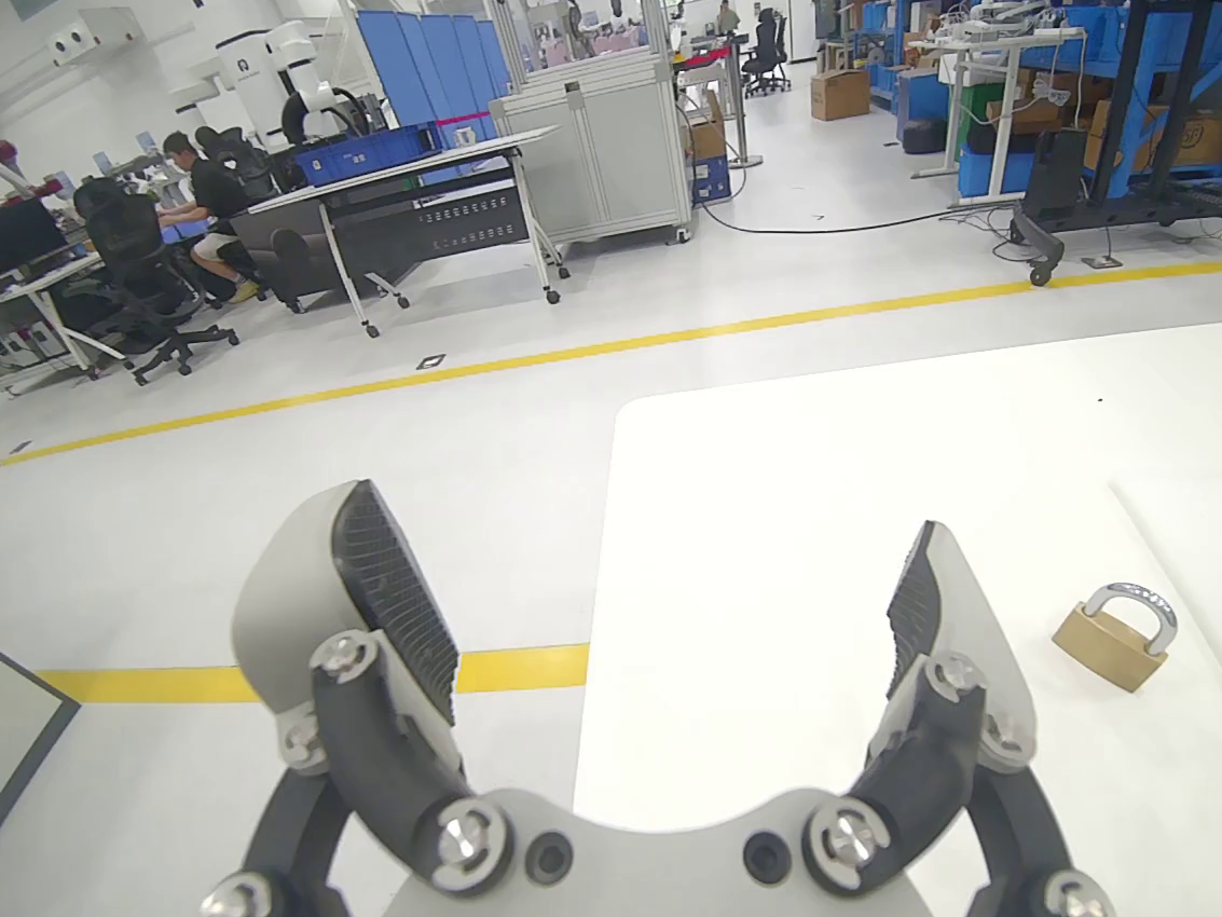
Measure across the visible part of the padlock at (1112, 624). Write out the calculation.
Actual size ~ 4.5 cm
Edge pixels: (1083, 602), (1163, 663)
Size in the image = sqrt((1163 - 1083)**2 + (663 - 602)**2) = 101 px
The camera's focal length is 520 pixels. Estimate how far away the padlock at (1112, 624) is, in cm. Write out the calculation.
Depth = focal length * actual size / size in the image = 520 * 4.5 / 101 = 23.2 cm
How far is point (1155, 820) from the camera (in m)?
0.220
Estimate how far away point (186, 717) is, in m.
1.230
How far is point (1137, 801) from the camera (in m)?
0.227
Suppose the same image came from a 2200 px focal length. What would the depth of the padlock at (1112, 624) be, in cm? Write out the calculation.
Depth = focal length * actual size / size in the image = 2200 * 4.5 / 101 = 98.0 cm
